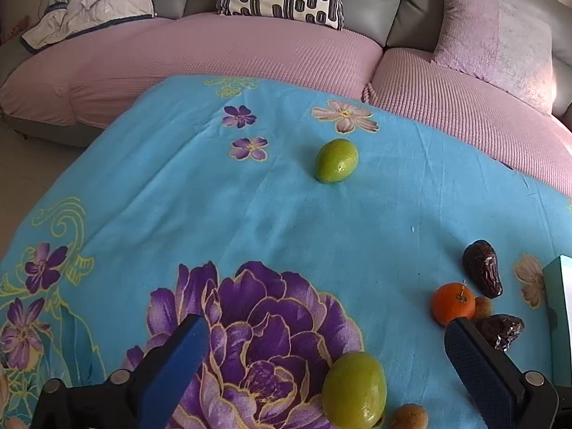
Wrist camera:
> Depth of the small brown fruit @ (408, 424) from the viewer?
14.0 cm from the camera.
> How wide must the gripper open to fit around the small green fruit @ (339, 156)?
I'd put it at 4.1 cm.
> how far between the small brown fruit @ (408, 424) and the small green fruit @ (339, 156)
Straight line: 22.8 cm.
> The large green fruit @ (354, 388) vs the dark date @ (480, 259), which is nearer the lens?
Pretty sure it's the large green fruit.
